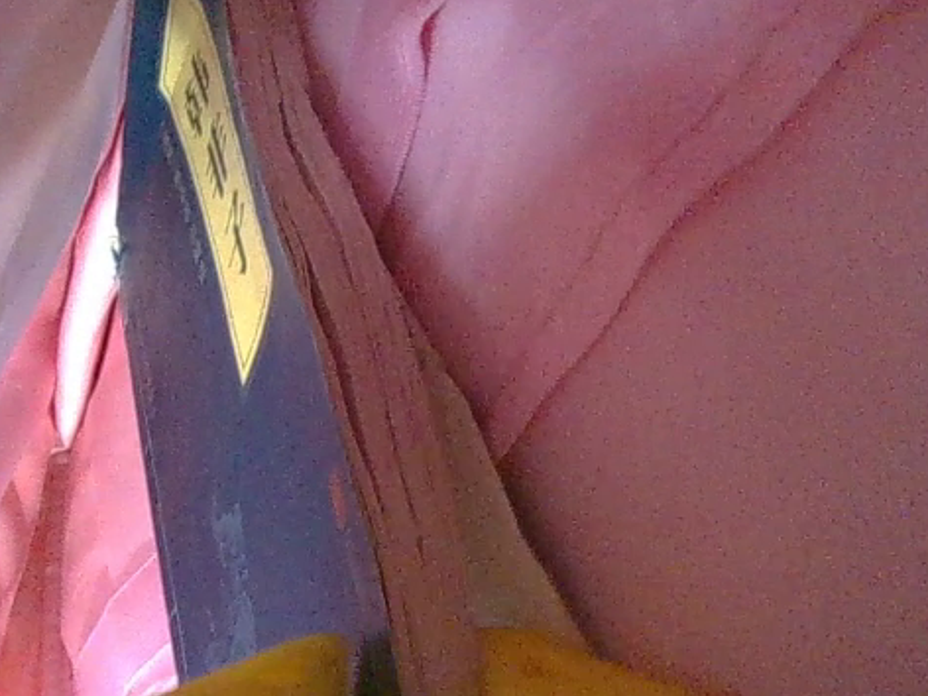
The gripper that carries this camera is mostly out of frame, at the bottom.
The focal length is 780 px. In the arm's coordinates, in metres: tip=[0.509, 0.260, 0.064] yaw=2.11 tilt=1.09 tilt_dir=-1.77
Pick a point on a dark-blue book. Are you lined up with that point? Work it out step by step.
Dark-blue book: pixel (236, 459)
Where the gripper would land if lowered straight down: (407, 672)
Gap right in the image ≈ -0.048 m
Gap up in the image ≈ 0.029 m
Image right, in the arm's axes = (cos(yaw), sin(yaw)) = (cos(2.11), sin(2.11)) = (-0.513, 0.858)
Image up, in the arm's axes = (-sin(yaw), cos(yaw)) = (-0.858, -0.513)
Move = gap right × image right + gap up × image up = -0.048 × (-0.513, 0.858) + 0.029 × (-0.858, -0.513) = (0.000, -0.056) m
Target = tip + move = (0.509, 0.260) + (0.000, -0.056) = (0.509, 0.204) m
Distance to move = √(0.000² + (-0.056)²) = 0.056 m
Lined up (within 0.02 m)? 0.056 ≥ 0.02, so no
